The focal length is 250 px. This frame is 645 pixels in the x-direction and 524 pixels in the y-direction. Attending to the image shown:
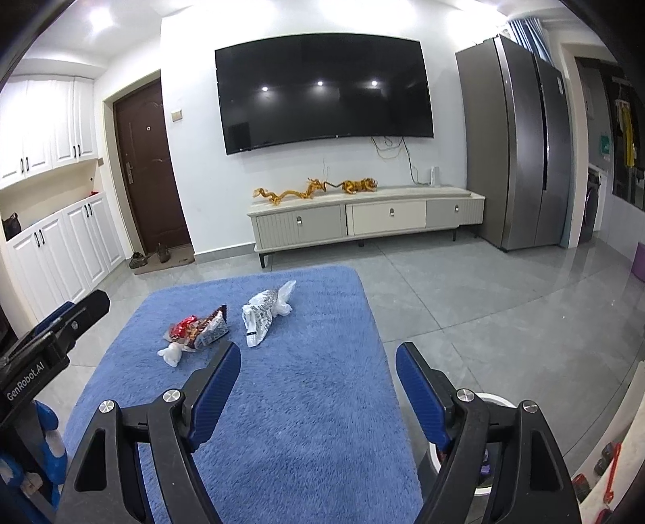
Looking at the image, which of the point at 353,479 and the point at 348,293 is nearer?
the point at 353,479

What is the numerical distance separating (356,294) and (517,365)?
84.6cm

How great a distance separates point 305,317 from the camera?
0.454 m

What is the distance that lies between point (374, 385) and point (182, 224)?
261.3cm

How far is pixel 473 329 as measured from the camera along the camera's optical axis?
0.970 m

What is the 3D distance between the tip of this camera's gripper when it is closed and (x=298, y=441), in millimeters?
196

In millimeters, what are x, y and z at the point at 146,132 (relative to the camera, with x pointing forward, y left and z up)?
(1759, 1791, 1539)

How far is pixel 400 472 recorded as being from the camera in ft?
0.641

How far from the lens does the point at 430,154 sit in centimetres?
169.0

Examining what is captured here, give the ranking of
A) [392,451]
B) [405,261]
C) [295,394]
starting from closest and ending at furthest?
[392,451] → [295,394] → [405,261]

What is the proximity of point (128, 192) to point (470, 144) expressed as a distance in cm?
343.9

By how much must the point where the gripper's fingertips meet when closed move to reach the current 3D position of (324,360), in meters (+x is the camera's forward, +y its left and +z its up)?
(0.231, -0.007, -0.082)

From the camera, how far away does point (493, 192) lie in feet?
4.922

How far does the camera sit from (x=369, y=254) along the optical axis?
1733 millimetres

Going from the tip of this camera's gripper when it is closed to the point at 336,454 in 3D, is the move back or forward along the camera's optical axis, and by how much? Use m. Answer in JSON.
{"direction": "forward", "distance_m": 0.100}

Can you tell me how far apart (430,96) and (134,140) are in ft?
9.471

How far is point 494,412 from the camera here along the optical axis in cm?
6.3

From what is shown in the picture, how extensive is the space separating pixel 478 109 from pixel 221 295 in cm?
218.5

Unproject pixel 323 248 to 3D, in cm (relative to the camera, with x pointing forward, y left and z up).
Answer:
(190.5, -3.5, 25.3)

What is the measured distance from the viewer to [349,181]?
1.647 meters

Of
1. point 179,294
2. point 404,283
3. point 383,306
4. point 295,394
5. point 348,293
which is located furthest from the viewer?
point 404,283

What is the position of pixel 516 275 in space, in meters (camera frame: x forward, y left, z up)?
(1.278, -1.325, 0.037)

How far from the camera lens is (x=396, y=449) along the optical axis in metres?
0.222

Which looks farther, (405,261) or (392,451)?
(405,261)

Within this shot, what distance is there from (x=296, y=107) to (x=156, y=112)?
5.301 ft

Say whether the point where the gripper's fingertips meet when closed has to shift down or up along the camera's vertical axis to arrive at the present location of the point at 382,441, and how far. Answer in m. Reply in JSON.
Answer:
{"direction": "down", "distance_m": 0.148}

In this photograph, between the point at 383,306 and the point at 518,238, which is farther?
the point at 518,238
